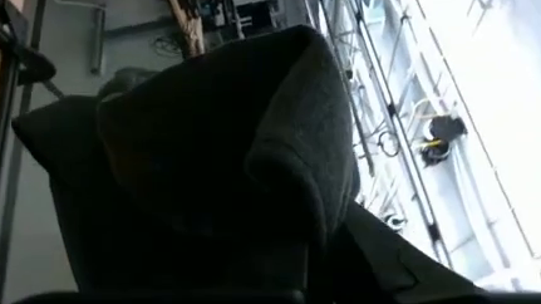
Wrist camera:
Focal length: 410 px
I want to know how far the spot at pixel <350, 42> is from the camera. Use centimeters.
554 cm
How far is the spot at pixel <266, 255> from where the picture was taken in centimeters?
7 cm
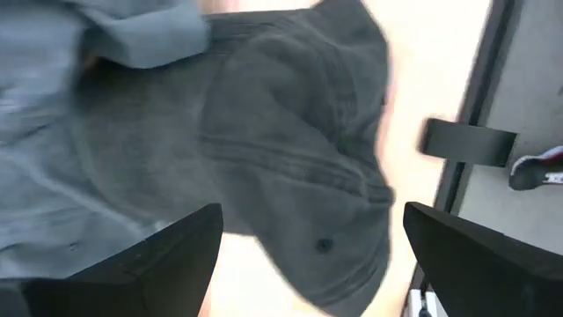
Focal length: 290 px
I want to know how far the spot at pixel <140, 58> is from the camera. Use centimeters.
16 cm
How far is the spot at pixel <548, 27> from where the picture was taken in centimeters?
18 cm
